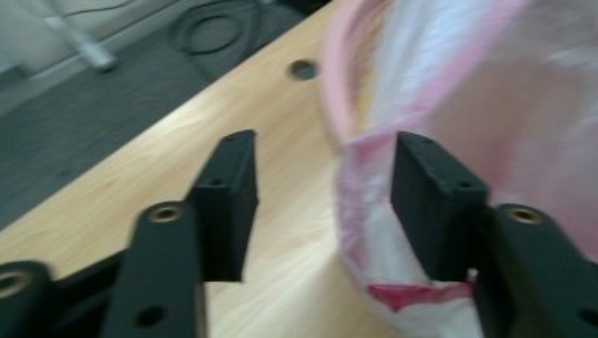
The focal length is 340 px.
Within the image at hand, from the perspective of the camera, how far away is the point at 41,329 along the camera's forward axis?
0.183ft

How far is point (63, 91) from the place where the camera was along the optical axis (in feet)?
4.512

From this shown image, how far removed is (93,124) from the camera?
1.279 metres

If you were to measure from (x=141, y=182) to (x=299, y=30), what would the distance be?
36.1 centimetres

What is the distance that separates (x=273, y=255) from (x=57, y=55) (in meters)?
1.641

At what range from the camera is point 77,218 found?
407 millimetres

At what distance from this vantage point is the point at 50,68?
1.452 meters

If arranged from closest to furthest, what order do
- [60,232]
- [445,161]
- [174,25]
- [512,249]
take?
[512,249], [445,161], [60,232], [174,25]

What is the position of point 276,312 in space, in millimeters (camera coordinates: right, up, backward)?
(-23, -146, -347)

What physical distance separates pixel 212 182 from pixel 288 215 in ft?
1.074

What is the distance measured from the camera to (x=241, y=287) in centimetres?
36.0

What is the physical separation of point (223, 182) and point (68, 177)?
1.319 metres

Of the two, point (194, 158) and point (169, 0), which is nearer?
point (194, 158)

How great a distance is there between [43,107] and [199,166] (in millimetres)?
1270

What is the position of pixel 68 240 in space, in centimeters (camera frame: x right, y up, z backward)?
(-26.6, -8.2, -39.3)

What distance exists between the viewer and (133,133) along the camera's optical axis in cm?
125.1

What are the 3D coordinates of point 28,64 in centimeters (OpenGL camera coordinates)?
(-116.5, 44.9, -146.5)

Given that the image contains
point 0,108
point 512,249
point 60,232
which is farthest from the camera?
point 0,108

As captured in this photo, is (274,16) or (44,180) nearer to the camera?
(44,180)

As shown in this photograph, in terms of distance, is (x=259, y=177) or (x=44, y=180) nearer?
(x=259, y=177)

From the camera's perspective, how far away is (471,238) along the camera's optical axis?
77 millimetres

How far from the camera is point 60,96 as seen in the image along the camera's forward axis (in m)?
1.361

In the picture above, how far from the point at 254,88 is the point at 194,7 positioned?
56.34 inches
